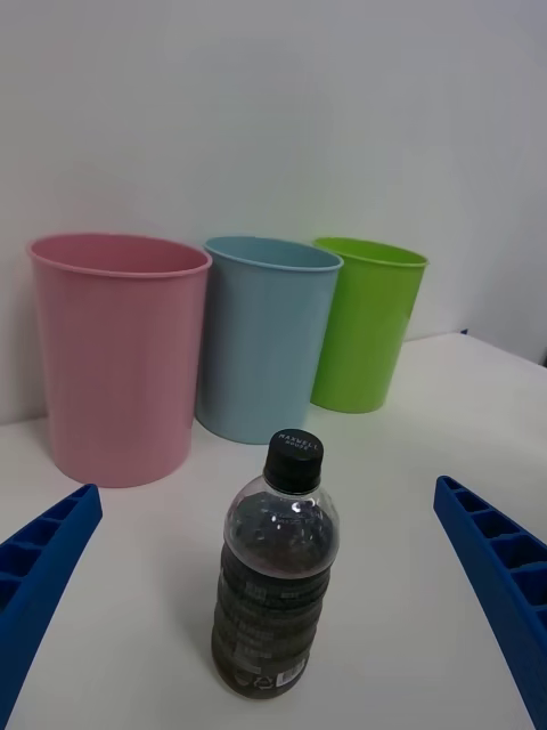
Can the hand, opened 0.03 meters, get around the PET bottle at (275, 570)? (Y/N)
N
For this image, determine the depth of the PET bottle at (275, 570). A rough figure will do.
24 centimeters
